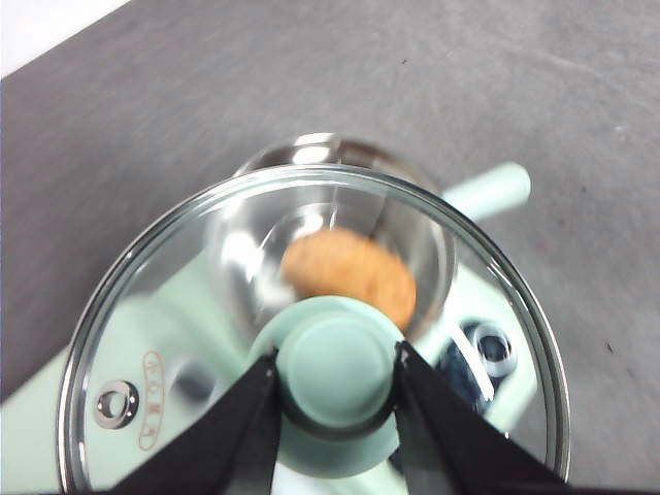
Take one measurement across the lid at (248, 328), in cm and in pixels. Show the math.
Real span ~ 15.1 cm
Endpoints: (78, 327), (549, 331)
Apparent span = sqrt((549 - 78)**2 + (331 - 327)**2) = 471 px
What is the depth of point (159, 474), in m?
0.070
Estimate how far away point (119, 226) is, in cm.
43.0
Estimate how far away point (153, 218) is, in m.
0.436
